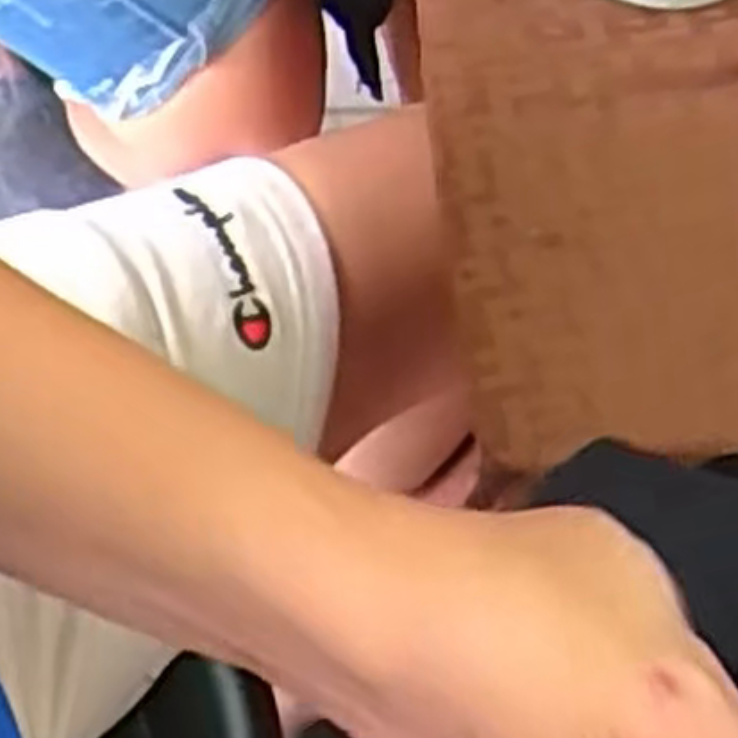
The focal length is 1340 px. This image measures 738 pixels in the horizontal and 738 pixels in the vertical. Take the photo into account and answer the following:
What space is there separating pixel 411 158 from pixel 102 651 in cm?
23.6

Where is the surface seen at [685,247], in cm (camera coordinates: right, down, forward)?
(9.4, -3.6, 39.7)

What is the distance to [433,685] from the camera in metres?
0.25

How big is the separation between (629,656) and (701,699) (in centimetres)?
1.5

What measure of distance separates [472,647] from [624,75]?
22.7 centimetres

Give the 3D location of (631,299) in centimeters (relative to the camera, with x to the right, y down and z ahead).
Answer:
(7.7, -2.1, 39.3)

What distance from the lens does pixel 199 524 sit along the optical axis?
0.857ft

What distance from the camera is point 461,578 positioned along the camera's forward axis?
249 millimetres

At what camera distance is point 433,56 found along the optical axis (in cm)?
42.7

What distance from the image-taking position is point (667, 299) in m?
0.39

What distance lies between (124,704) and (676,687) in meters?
0.34

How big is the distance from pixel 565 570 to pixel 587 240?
17.0 centimetres

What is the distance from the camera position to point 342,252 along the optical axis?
0.57m

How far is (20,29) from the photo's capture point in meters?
0.68

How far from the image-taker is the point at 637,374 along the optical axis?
0.39m

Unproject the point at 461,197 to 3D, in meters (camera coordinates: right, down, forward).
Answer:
(0.028, -0.052, 0.408)

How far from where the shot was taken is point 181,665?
1.776 ft

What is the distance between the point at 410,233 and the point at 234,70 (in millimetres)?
177

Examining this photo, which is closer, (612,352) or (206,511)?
(206,511)
